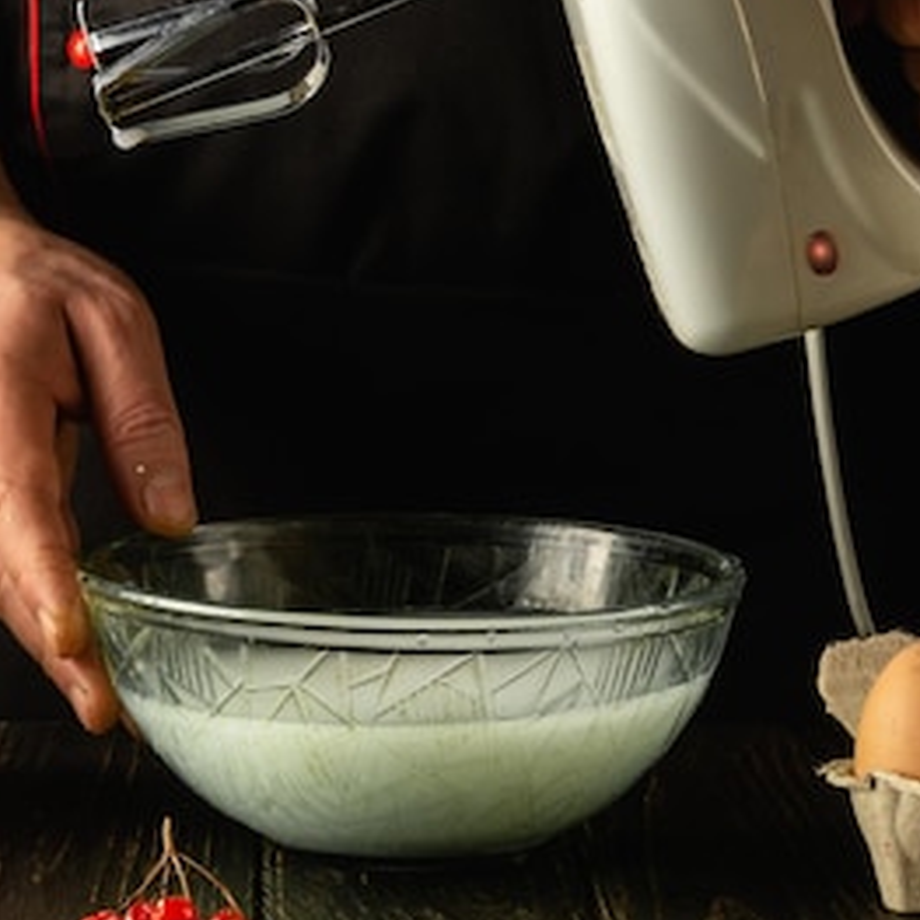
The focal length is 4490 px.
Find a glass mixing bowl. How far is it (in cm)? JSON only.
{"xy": [414, 669], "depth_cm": 115.0}
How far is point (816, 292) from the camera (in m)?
1.188
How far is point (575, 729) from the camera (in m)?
1.162
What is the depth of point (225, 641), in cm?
117.3
